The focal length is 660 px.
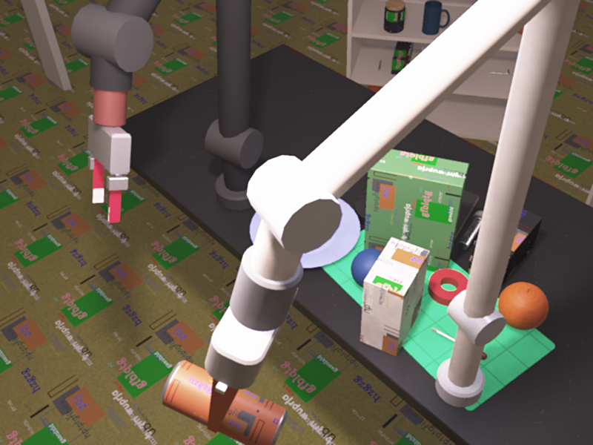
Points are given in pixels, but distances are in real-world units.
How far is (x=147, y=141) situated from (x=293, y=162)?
1061mm

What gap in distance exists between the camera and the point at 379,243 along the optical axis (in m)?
1.194

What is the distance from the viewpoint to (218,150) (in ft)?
4.114

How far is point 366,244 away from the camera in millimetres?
1207

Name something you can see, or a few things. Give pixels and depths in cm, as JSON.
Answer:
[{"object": "bolt", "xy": [471, 231], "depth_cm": 123.7}, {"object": "box", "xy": [415, 204], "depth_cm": 110.1}]

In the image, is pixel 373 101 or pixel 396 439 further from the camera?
pixel 396 439

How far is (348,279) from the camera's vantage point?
1.189m

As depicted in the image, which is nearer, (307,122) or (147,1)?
(147,1)

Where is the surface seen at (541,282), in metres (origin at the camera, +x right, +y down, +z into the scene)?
(0.437, 0.107, 1.174)

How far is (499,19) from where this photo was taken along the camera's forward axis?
0.523m

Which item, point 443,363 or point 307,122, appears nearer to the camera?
point 443,363

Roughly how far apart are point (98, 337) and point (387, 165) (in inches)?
55.01

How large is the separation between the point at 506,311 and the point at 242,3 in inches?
26.24

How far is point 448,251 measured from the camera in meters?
1.148

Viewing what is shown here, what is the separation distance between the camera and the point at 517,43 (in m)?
2.526

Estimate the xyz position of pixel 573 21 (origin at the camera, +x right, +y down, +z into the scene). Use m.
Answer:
(0.245, -0.178, 0.581)

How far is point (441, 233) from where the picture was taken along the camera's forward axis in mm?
1125

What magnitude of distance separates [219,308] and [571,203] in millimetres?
1244
